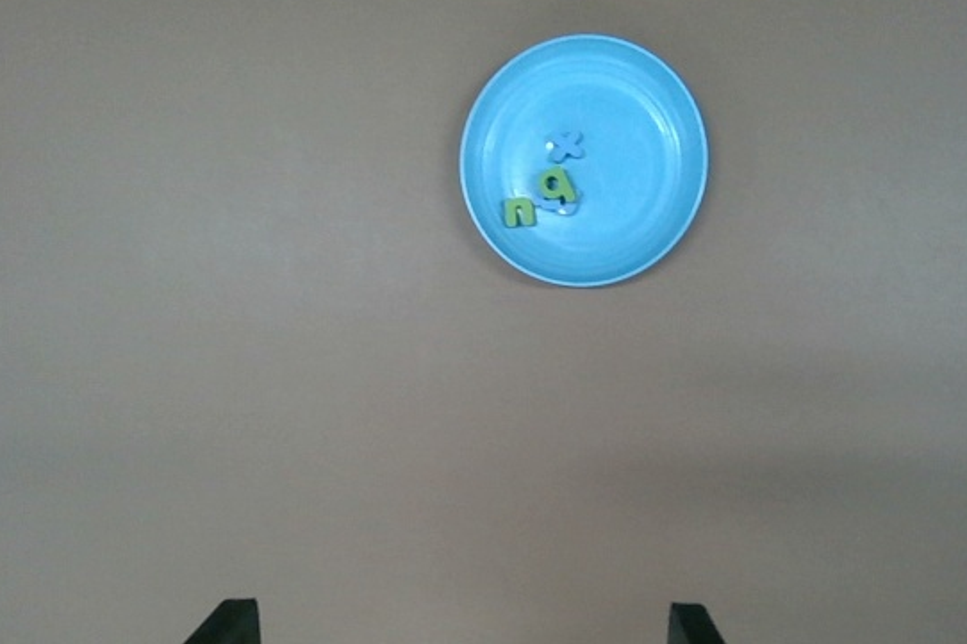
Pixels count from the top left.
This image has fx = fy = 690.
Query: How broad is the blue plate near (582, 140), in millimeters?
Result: 200 millimeters.
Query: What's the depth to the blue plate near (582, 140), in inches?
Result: 22.7 inches.
